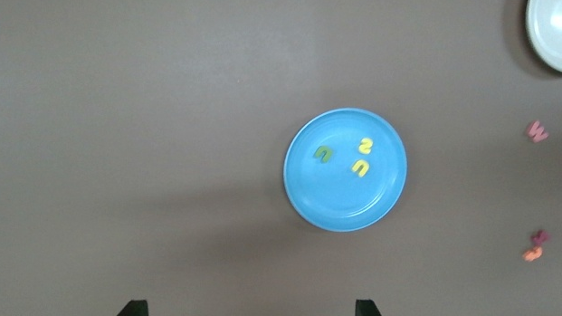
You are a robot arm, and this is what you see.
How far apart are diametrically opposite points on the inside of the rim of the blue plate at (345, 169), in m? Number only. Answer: 0.187
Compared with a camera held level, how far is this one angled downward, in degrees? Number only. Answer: 81
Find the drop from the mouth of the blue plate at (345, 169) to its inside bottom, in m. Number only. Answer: 0.018
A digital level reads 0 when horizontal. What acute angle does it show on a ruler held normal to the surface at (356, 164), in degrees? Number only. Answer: 86
